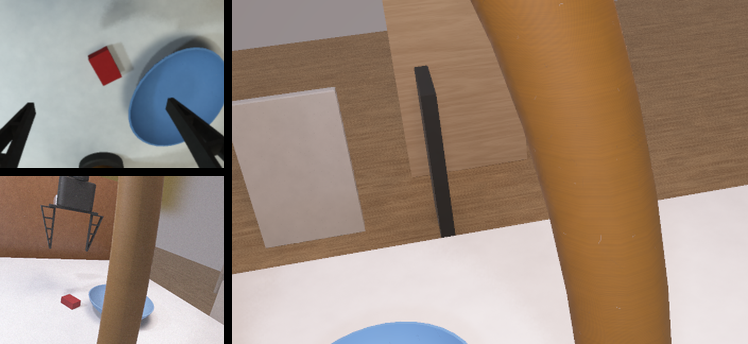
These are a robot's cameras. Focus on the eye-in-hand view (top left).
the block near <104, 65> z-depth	230 mm
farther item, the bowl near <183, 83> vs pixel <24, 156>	Pixel <24, 156>
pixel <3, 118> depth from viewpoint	271 mm
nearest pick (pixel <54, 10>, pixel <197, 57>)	Pixel <54, 10>
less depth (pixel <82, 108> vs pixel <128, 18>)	Pixel <128, 18>
